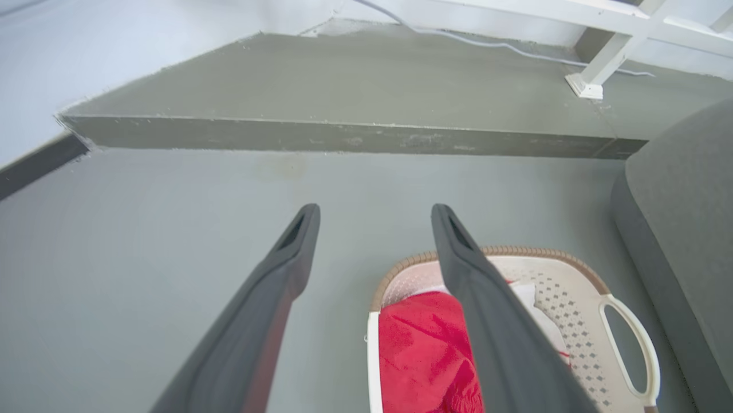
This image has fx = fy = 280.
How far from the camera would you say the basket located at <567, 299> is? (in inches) about 14.1 in
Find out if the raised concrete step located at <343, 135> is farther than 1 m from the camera no
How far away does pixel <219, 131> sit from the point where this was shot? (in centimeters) about 46.2 cm
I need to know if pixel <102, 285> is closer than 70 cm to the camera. yes
